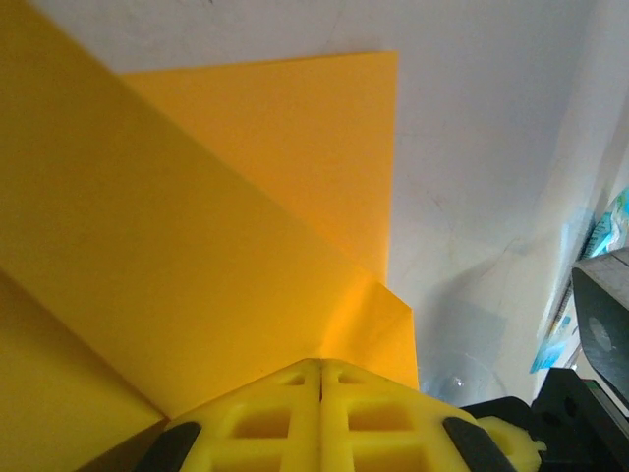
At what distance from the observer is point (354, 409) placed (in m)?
0.070

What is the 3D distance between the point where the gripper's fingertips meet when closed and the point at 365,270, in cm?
2.8

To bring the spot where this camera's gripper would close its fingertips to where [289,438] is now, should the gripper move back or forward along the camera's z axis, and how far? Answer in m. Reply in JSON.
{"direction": "back", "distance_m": 0.035}

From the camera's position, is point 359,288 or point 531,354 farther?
point 531,354

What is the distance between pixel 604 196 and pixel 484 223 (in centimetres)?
27.1

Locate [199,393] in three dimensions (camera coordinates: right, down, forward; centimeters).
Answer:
(-2.1, 2.8, 6.8)

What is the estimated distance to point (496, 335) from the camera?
21.0 centimetres

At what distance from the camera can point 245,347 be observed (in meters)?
0.073

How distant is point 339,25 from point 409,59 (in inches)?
0.93

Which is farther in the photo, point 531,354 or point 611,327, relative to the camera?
point 531,354

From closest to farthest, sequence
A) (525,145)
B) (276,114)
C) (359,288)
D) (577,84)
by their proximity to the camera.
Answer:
(276,114) < (359,288) < (525,145) < (577,84)

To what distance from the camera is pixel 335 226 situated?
83 millimetres

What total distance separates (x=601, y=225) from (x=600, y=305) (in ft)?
0.916

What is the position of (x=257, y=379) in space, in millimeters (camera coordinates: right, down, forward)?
(-12, 29, 78)

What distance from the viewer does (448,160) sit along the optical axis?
0.363ft

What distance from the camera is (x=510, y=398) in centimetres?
14.2

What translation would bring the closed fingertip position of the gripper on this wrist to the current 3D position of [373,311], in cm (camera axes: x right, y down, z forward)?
(1.4, -1.5, 0.7)

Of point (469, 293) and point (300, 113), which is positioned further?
point (469, 293)

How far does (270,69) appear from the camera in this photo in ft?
0.198

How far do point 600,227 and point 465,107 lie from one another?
296mm

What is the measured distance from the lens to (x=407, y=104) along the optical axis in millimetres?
89

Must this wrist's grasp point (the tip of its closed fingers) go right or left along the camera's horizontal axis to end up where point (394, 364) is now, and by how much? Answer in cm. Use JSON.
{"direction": "right", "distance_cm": 2.2}

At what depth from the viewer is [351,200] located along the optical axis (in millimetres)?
84

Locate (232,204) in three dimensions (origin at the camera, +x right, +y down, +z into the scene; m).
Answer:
(-0.013, -0.005, 0.063)

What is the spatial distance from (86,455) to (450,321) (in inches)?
5.04

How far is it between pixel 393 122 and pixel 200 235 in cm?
5.1

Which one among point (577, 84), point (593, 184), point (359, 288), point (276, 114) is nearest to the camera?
point (276, 114)
